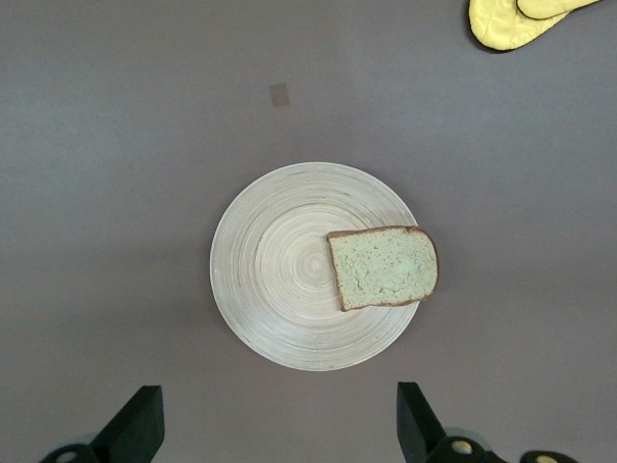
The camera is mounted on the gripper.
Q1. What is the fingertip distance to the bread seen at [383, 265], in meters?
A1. Close to 0.394 meters.

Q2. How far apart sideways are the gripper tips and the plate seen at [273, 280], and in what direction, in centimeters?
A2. It's 3.9 centimeters left.

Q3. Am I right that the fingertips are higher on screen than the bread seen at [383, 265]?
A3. No.

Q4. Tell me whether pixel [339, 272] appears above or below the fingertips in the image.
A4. In the image, pixel [339, 272] is above the fingertips.

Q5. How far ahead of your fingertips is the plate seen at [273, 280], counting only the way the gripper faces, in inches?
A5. 16.4 inches or so.

